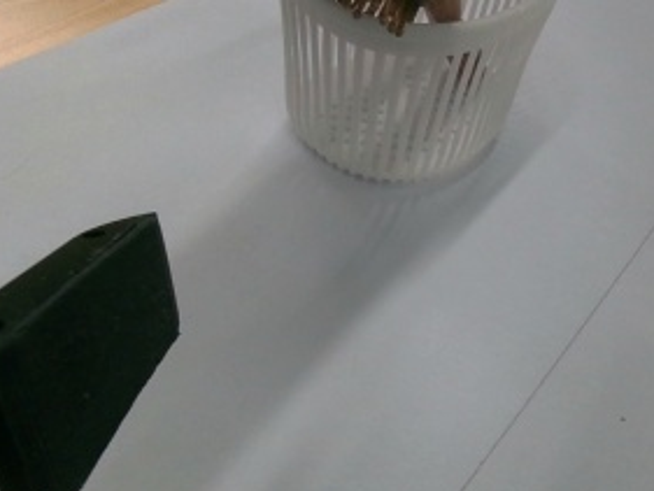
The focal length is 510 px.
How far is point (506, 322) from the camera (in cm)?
22.6
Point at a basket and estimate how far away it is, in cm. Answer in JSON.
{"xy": [401, 82], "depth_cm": 19.6}
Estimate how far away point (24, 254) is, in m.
0.207
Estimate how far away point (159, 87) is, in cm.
26.8
